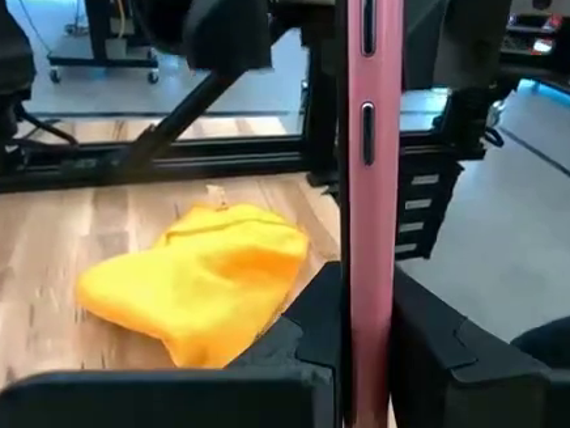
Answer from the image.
viewer distance to pixel (364, 178): 2.9 inches
pixel (130, 409) distance from pixel (509, 233): 76.0 inches
more distant of pixel (509, 233) / pixel (502, 414): pixel (509, 233)
viewer distance to pixel (68, 359): 12.3 inches
